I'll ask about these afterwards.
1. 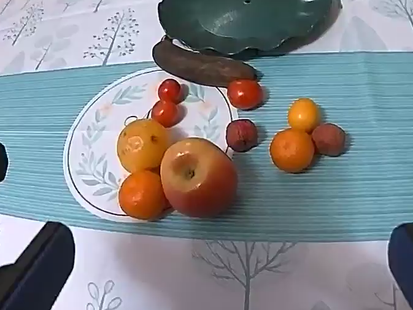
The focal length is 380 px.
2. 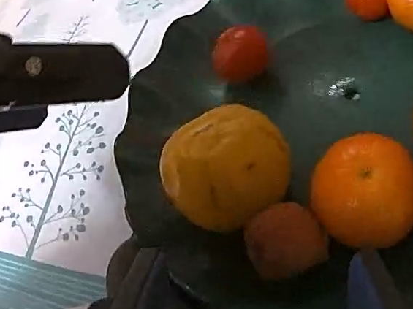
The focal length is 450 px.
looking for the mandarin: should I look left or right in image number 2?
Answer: right
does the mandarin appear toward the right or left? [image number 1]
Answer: left
